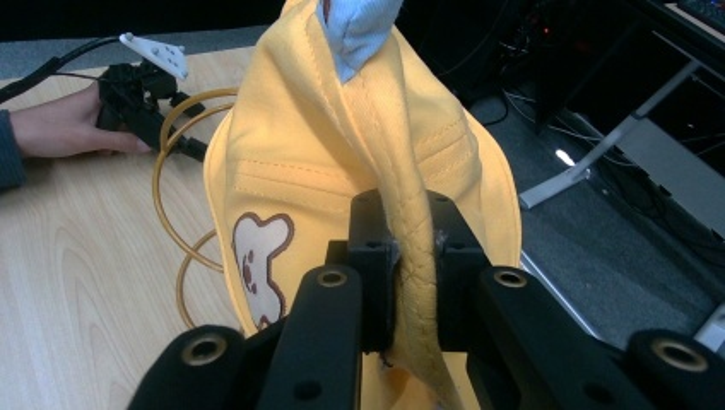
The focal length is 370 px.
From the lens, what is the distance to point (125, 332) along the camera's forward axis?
0.349m

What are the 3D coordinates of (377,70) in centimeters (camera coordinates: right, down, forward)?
(0.4, -3.3, 9.1)

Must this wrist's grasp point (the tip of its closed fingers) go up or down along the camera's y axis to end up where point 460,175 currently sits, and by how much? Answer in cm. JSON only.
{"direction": "up", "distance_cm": 1.8}

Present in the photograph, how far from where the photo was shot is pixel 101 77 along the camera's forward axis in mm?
394

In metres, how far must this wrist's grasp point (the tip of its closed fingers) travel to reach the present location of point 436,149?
0.048

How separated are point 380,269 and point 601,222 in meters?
1.794

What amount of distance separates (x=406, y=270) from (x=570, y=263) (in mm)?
1523

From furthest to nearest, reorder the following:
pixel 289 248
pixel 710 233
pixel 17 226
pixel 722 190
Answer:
pixel 710 233 → pixel 722 190 → pixel 17 226 → pixel 289 248

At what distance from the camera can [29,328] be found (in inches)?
13.03

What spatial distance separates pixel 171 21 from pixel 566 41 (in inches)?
67.85

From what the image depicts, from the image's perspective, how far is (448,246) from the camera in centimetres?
7.9

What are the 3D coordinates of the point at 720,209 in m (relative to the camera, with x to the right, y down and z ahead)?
(1.242, 0.016, 1.279)

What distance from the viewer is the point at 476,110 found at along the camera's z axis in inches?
71.12

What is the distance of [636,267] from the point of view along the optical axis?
146.3 centimetres

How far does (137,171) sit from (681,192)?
1.699 m

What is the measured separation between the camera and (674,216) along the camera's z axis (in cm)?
173.3

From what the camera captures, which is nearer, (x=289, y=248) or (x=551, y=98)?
(x=289, y=248)

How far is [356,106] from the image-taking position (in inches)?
3.59

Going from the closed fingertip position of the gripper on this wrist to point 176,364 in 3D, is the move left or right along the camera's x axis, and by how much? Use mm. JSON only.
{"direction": "left", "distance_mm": 36}

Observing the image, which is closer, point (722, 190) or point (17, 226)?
point (17, 226)

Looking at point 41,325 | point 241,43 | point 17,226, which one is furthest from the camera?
point 241,43

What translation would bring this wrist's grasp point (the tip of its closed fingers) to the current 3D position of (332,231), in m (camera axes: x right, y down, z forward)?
(-0.019, 0.003, 0.015)

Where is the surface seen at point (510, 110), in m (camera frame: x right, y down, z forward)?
(0.756, -0.481, 1.886)

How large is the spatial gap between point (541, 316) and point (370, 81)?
2.49 inches

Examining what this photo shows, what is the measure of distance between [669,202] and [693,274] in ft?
1.325

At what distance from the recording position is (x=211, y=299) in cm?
38.6
